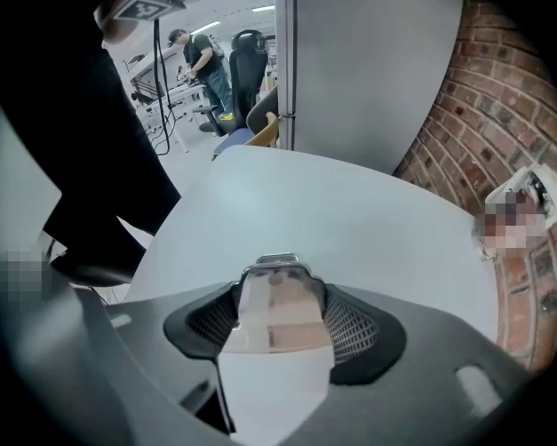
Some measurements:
If I'm looking through this camera, how far away is the point at (387, 286)? Roughly is fine. Answer: 99 mm
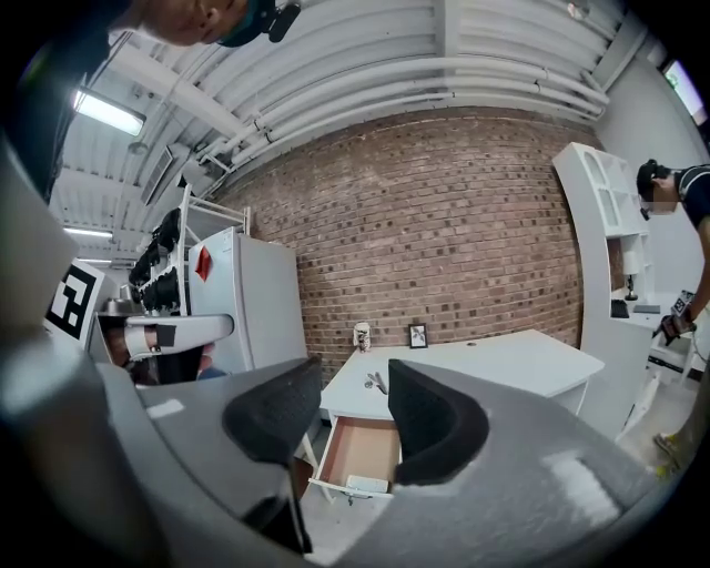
If I'm looking through this camera, how far away is the point at (375, 127)? Roughly is fine. Answer: 1037 mm
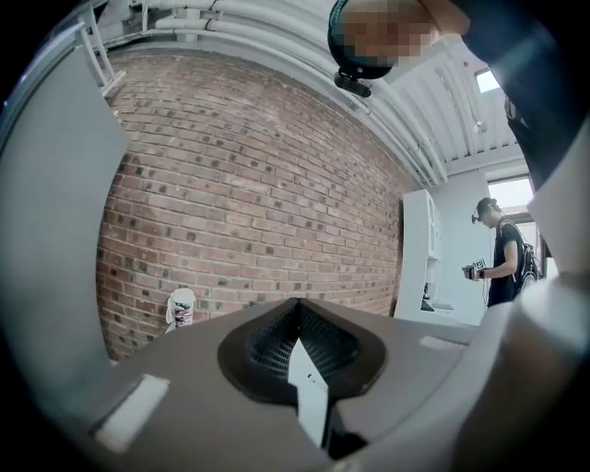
If I'm looking through this camera, how far away is the point at (208, 324)? Roughly is fine. Answer: 64 mm
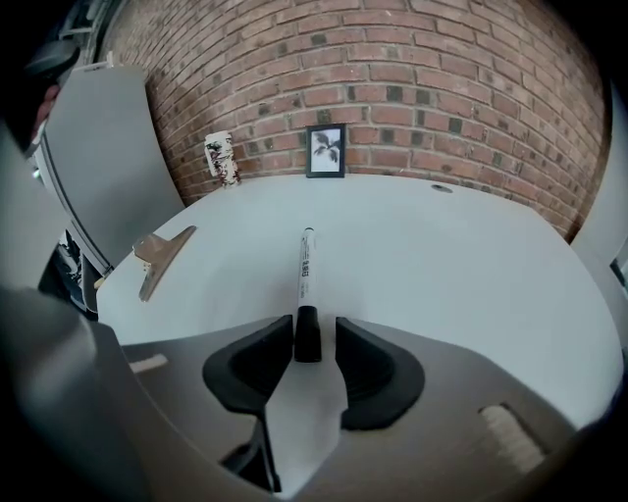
If I'm looking through this camera, how far away is the point at (376, 292)? Roughly is fine. Answer: 122 mm
